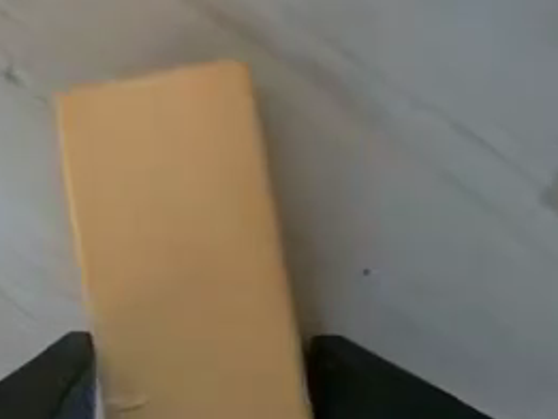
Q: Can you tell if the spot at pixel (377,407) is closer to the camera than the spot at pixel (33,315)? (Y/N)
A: Y
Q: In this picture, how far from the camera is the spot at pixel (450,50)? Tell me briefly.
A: Depth: 11.9 centimetres.
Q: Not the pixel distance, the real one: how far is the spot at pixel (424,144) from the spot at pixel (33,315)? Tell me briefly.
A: Around 7.0 centimetres.
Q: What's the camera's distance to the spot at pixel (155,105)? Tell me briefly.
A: Around 10.1 centimetres.
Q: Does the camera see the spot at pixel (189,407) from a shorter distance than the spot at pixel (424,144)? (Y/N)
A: Y
